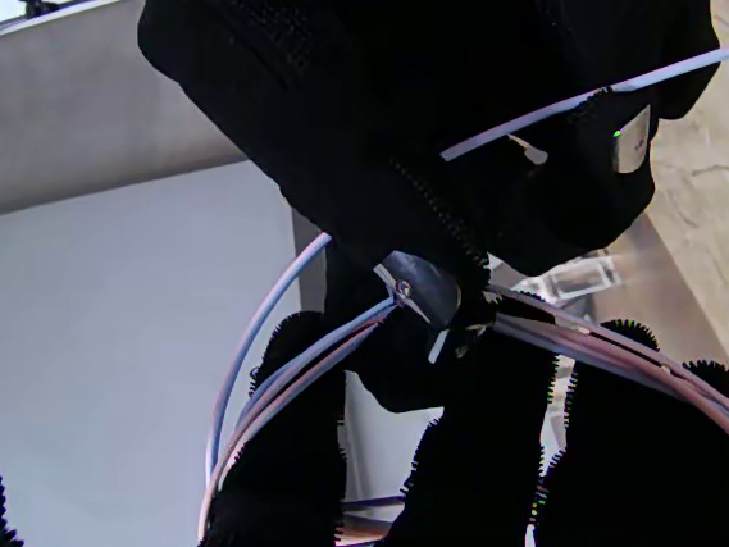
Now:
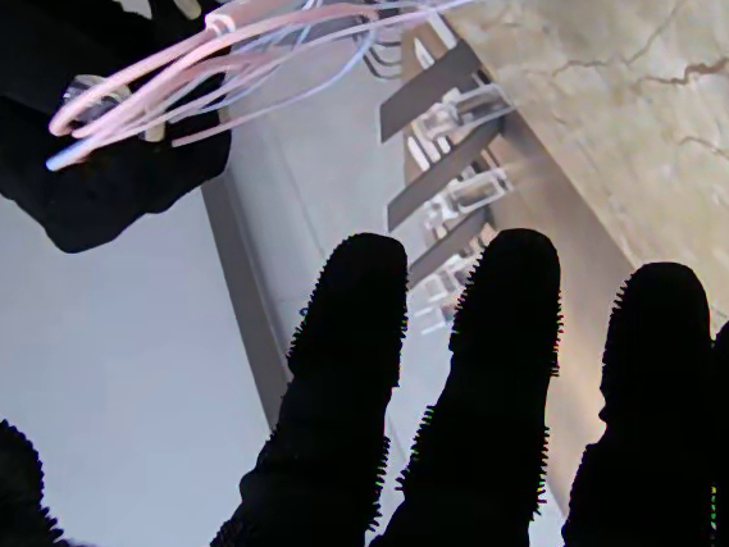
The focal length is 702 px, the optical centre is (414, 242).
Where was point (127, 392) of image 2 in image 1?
[186, 428]
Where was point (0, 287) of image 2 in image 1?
[81, 294]
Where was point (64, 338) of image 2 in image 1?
[133, 359]
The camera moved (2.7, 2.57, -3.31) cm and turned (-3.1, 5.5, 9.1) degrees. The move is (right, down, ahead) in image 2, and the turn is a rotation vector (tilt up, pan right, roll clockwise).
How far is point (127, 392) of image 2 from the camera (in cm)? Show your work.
Match in image 1: (186, 428)
Lens distortion: small
Corrected for the turn = (186, 428) rotated by (3.1, -5.5, -9.1) degrees = (144, 433)
Parallax in y = 433 − 392 = 41 px
Pixels from centre = 433 − 242 = 191 px
Depth = (focal length × move down − pixels from centre × move ahead) ÷ parallax = (702 × 2.57 − 191 × (-3.31)) ÷ 41 = (1804.14 − (-632.21)) ÷ 41 = 2436.35 ÷ 41 = 59.4 cm
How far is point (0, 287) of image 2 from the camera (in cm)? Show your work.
Match in image 1: (81, 294)
Lens distortion: small
Corrected for the turn = (81, 294) rotated by (3.1, -5.5, -9.1) degrees = (7, 318)
Parallax in y = 318 − 287 = 31 px
Pixels from centre = 318 − 242 = 76 px
Depth = (focal length × move down − pixels from centre × move ahead) ÷ parallax = (702 × 2.57 − 76 × (-3.31)) ÷ 31 = (1804.14 − (-251.56)) ÷ 31 = 2055.7 ÷ 31 = 66.3 cm
